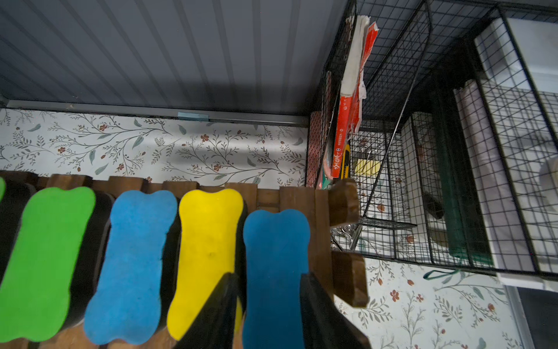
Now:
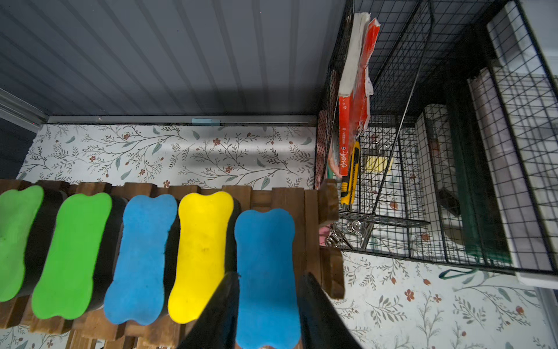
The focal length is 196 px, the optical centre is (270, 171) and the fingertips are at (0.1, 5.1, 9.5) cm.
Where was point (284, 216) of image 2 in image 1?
[297, 218]
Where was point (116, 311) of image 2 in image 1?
[100, 328]
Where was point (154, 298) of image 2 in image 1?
[148, 312]
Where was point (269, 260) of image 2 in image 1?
[282, 266]
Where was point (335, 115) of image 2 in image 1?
[333, 115]
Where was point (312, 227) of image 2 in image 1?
[323, 230]
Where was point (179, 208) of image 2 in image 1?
[180, 206]
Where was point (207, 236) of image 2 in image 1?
[213, 238]
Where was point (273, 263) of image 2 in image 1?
[287, 269]
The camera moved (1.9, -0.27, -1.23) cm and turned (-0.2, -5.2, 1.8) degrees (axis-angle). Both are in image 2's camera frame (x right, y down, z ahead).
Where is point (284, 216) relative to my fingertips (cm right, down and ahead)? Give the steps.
Match in image 1: (297, 218)
Lens distortion: small
With the camera's turn undone = (297, 218) rotated by (0.2, 5.2, -1.8) degrees = (317, 217)
Parallax in x = 317 − 284 = 33 px
Pixels from centre = 317 − 270 = 47 px
Depth = (focal length × move right − pixels from centre × move ahead) / parallax = (196 × 1.9 − 47 × (-1.23)) / 33 = (372.4 − (-57.81)) / 33 = 430.21 / 33 = 13.0 cm
Right of the camera ≈ 0.9 cm
Down from the camera ≈ 2.8 cm
From the fingertips = (right, down, depth) − fingertips = (0.9, 2.8, 13.0) − (0.1, 5.1, 9.5) = (0.8, -2.3, 3.5) cm
Is that point where the fingertips would close? no
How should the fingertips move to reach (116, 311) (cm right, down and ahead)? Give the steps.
Match in image 1: (100, 328)
Lens distortion: small
With the camera's turn undone = (100, 328) rotated by (0.2, 5.2, -1.8) degrees = (134, 321)
Parallax in x = 134 − 116 = 18 px
Pixels from centre = 134 − 270 = -136 px
Depth = (focal length × move right − pixels from centre × move ahead) / parallax = (196 × 1.9 − (-136) × (-1.23)) / 18 = (372.4 − 167.28) / 18 = 205.12 / 18 = 11.4 cm
Right of the camera ≈ -8.9 cm
Down from the camera ≈ 7.6 cm
From the fingertips = (right, down, depth) − fingertips = (-8.9, 7.6, 11.4) − (0.1, 5.1, 9.5) = (-9.0, 2.5, 1.9) cm
Is that point where the fingertips would close? no
